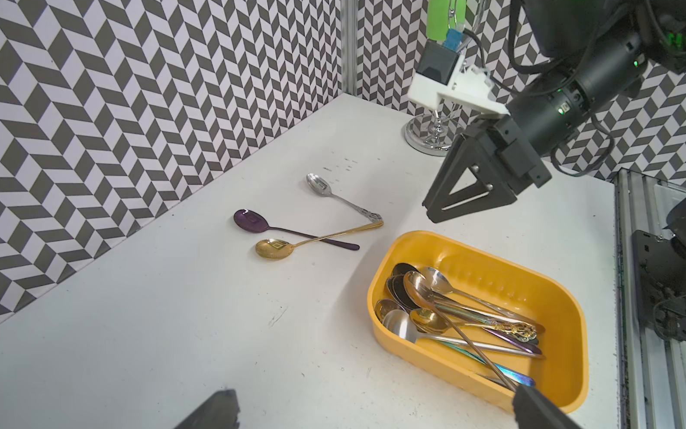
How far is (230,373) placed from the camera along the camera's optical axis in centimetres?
34.2

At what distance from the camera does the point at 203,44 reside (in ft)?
1.642

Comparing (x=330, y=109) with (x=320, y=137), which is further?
(x=330, y=109)

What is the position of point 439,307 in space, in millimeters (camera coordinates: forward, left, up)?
(383, -131, -118)

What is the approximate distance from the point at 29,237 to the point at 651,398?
2.598ft

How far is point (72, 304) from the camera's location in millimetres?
411

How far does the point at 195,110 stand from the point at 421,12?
53.8 centimetres

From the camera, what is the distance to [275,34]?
2.019 feet

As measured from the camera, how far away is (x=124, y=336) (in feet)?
1.237

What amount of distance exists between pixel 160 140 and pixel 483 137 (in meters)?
0.485

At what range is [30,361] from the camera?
35.9cm

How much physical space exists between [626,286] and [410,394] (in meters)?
0.373

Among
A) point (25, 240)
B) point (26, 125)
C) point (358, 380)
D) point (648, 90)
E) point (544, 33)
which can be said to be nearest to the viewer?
point (544, 33)

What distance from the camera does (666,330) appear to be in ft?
1.185

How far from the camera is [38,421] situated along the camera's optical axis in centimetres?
31.5

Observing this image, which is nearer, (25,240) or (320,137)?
(25,240)

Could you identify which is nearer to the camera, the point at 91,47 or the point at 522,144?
the point at 522,144

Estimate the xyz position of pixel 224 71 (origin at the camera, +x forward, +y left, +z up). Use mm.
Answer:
(546, 212, 241)

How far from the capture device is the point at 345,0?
0.742 metres

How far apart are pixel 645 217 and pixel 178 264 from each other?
813 mm

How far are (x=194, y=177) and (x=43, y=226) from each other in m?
0.214

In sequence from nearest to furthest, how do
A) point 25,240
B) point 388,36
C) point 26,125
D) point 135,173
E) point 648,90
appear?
1. point 26,125
2. point 25,240
3. point 135,173
4. point 648,90
5. point 388,36

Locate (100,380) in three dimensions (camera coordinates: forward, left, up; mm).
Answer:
(341, 282, -181)
